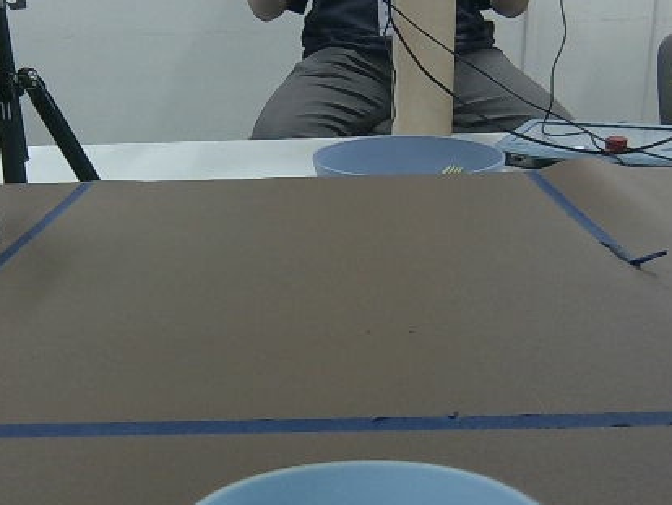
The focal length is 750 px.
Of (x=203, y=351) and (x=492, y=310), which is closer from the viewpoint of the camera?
(x=203, y=351)

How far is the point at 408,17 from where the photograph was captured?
0.99m

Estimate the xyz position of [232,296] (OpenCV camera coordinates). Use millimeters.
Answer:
(-61, 26, 447)

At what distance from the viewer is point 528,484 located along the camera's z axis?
289mm

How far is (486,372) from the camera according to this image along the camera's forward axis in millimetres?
364

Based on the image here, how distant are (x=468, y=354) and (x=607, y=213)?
251 mm

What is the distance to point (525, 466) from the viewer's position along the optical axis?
0.30 m

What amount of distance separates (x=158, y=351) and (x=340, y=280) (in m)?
0.13

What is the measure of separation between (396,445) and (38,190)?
46.8 centimetres

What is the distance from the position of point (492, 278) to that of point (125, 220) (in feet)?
0.93

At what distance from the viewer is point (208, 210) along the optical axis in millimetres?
600

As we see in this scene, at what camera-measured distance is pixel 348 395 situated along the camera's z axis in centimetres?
34.7

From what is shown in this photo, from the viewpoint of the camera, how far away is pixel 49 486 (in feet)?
0.95

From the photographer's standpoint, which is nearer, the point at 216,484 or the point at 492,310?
the point at 216,484

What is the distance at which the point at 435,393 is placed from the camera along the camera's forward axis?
0.35 meters

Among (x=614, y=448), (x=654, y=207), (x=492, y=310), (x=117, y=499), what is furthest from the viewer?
(x=654, y=207)

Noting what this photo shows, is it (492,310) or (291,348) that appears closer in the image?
(291,348)

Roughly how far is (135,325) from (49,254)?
13.9cm

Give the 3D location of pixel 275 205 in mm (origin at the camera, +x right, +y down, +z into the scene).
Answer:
(-49, -38, 606)

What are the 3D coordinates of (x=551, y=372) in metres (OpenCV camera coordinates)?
(0.102, 0.057, 0.364)

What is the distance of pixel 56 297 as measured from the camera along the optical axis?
0.45 meters

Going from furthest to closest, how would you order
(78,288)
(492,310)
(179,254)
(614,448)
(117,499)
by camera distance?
(179,254) → (78,288) → (492,310) → (614,448) → (117,499)

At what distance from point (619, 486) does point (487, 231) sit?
27.4cm
